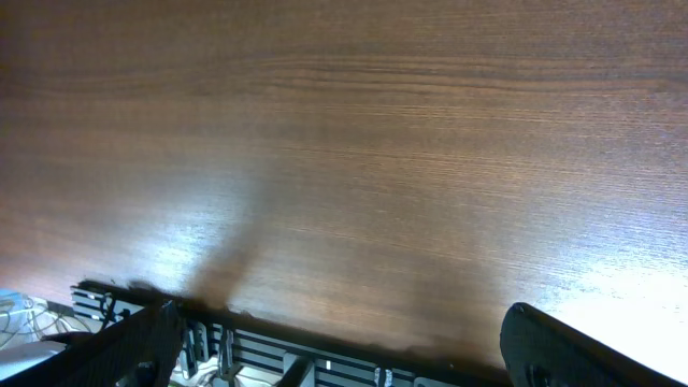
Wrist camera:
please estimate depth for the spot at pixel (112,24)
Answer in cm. 48.3 centimeters
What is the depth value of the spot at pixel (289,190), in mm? 441 millimeters
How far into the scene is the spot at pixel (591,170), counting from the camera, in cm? 32.7 centimeters
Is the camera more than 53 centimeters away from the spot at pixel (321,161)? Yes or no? No
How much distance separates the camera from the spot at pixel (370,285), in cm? 43.0 centimeters
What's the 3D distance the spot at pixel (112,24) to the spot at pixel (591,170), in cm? 61.7 centimeters
